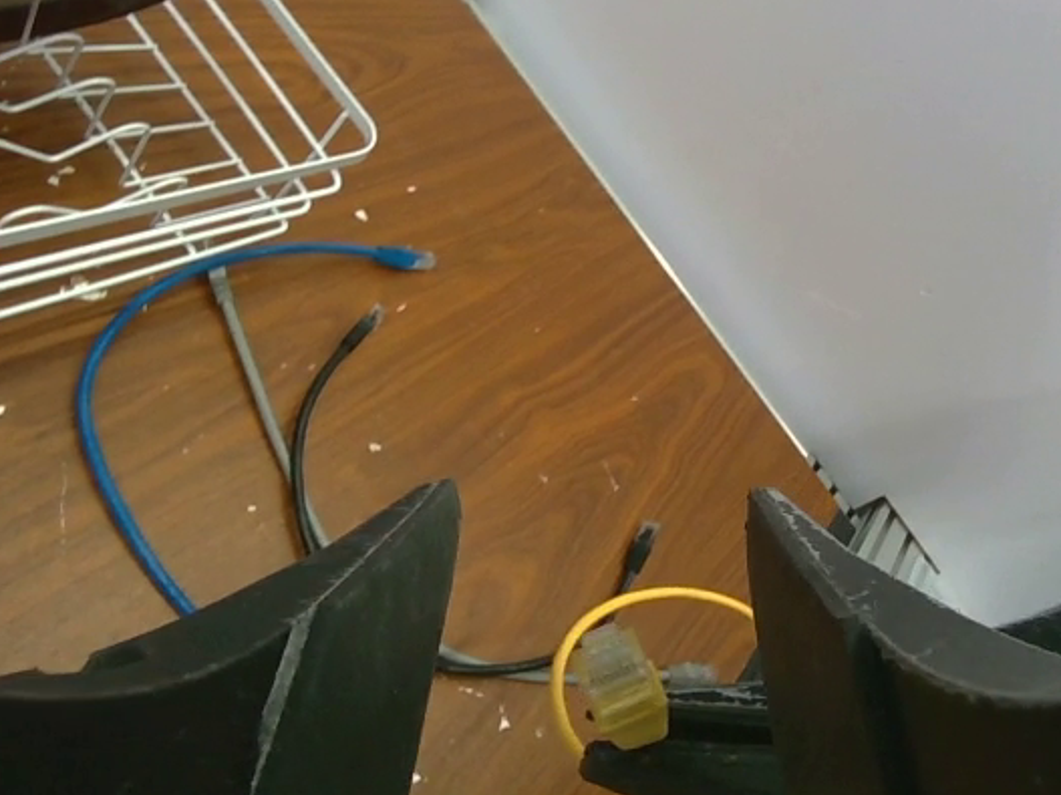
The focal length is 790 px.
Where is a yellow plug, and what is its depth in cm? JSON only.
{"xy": [619, 679], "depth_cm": 14.4}
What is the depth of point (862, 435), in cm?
79.4
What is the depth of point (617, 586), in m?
0.55
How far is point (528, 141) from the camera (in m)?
0.72
